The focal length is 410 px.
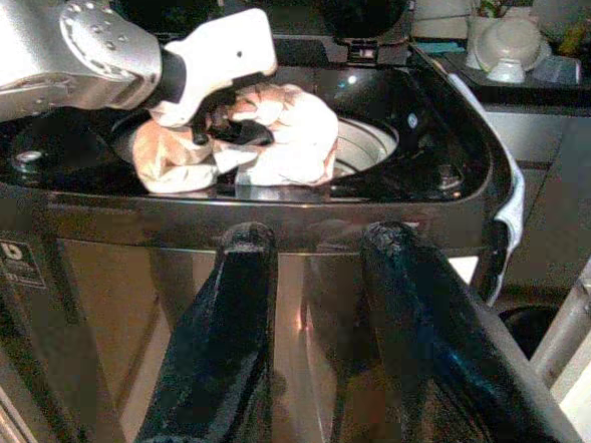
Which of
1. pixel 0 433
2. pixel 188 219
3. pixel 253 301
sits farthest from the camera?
pixel 0 433

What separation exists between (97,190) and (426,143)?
1.247ft

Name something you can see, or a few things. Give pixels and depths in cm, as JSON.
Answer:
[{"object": "white garment", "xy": [280, 139], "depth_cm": 39.5}]

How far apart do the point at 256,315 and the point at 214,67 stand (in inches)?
10.31

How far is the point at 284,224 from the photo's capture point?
1.176 ft

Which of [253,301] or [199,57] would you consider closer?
[253,301]

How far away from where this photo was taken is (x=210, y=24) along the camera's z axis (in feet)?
0.954

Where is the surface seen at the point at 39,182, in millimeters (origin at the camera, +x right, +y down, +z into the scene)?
(-245, -37, 383)

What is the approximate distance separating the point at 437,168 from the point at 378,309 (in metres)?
0.390

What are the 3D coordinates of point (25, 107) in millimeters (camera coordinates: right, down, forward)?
(-160, -68, 236)

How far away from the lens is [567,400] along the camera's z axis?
379mm

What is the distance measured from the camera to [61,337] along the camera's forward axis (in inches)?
18.60

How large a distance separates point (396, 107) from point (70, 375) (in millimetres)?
589

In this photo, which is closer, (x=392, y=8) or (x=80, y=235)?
(x=80, y=235)

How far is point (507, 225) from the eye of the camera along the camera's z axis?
14.56 inches

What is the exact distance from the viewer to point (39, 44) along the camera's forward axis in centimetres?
22.2

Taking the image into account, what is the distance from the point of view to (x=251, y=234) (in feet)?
0.298

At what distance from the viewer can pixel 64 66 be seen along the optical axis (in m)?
0.228
